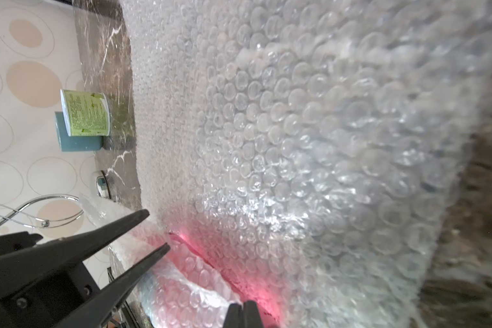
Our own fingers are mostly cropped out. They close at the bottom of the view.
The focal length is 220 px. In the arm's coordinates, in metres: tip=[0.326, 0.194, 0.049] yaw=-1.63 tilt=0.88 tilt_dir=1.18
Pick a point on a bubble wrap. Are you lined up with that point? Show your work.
Bubble wrap: pixel (309, 108)
Going straight down, the gripper lands at: (299, 277)
Error right in the picture ~ 0.002 m
Error up in the picture ~ 0.083 m
Picture right, in the arm's axes = (cos(yaw), sin(yaw)) = (cos(-1.63), sin(-1.63)) = (-0.059, -0.998)
Picture up, in the arm's axes = (-sin(yaw), cos(yaw)) = (0.998, -0.059)
Move = error right * picture right + error up * picture up = 0.002 * (-0.059, -0.998) + 0.083 * (0.998, -0.059) = (0.083, -0.007) m
Target = tip + move = (0.326, 0.194) + (0.083, -0.007) = (0.409, 0.187) m
Length of the move = sqrt(0.083**2 + (-0.007)**2) = 0.083 m
Lined up (within 0.02 m)? 0.083 >= 0.02, so no
